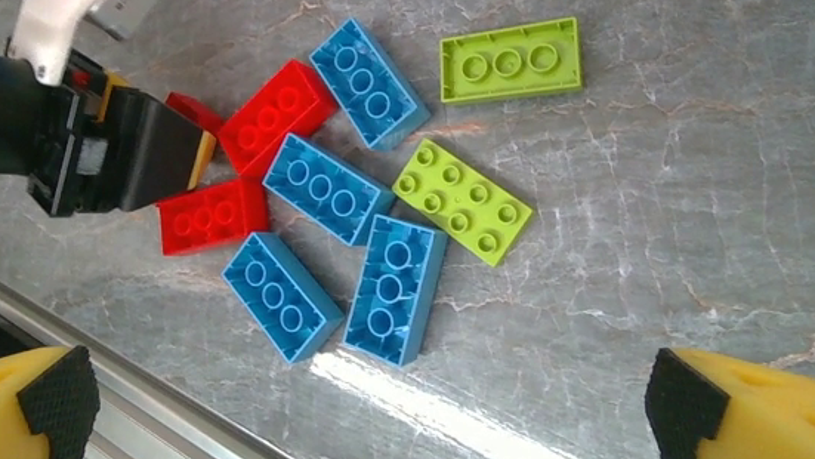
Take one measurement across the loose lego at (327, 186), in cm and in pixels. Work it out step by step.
Real span ≈ 3.4 cm
Opposite edges: (307, 217), (343, 163)
Span in pixels = √((343 - 307)² + (217 - 163)²) = 65 px
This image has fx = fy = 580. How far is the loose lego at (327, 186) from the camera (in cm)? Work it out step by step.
Distance = focal length × real span / span in pixels = 580 × 3.4 / 65 = 30.3 cm
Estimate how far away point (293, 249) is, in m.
0.322
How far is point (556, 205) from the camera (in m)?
0.259
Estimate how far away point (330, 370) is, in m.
0.300
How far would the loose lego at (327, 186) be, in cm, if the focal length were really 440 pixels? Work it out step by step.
Distance = focal length × real span / span in pixels = 440 × 3.4 / 65 = 23.0 cm
